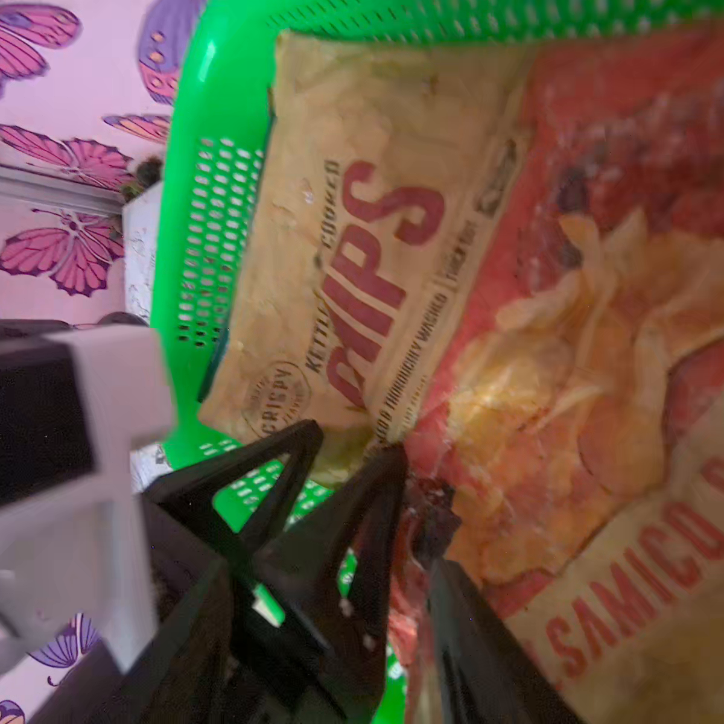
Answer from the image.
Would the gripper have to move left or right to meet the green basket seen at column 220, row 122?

left

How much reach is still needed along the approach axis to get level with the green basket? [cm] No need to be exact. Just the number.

21

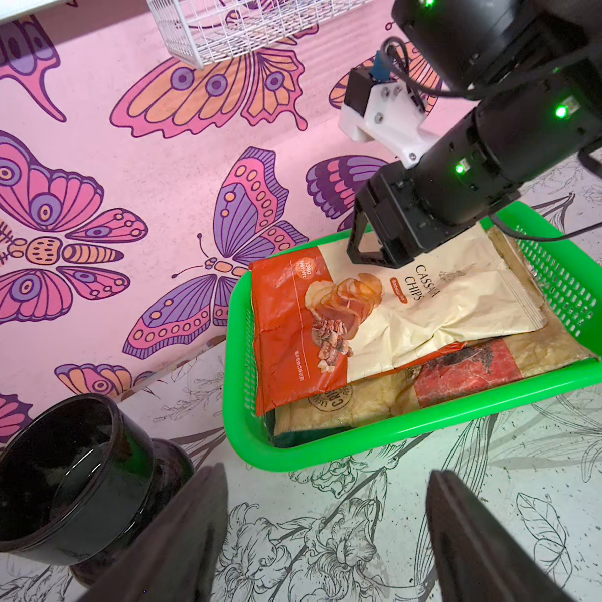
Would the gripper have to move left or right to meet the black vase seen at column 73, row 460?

left

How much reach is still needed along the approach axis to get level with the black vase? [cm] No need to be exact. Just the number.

12

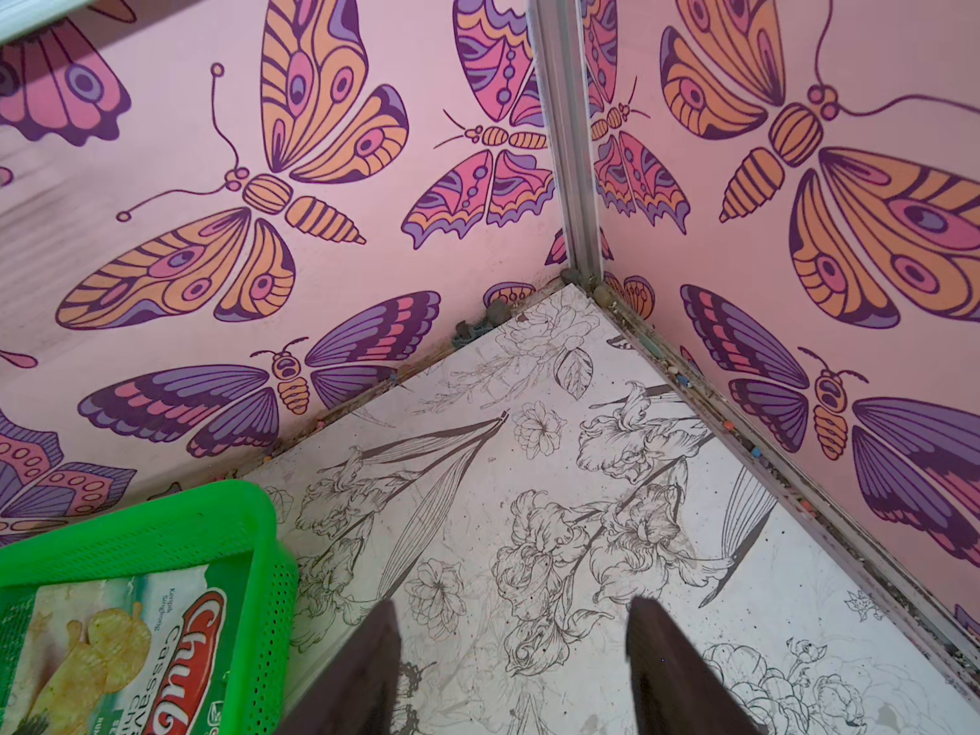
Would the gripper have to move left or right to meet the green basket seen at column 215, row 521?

left

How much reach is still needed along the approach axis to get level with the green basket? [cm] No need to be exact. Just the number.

24

